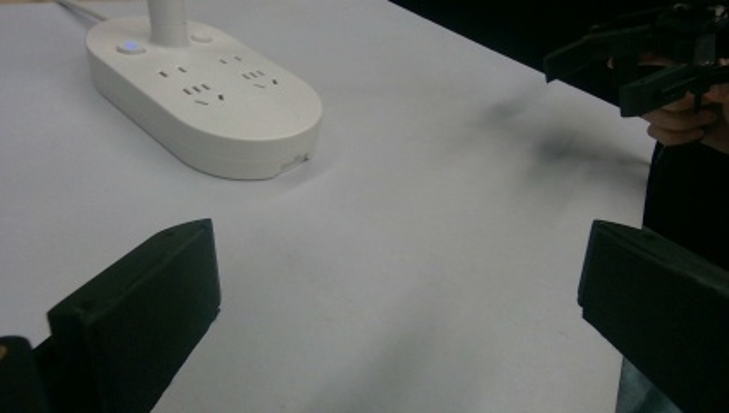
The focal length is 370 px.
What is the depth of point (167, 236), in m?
0.078
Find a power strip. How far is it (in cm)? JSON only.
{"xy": [207, 97], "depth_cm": 22.5}
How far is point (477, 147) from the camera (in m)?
0.333
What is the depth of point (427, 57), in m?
0.463
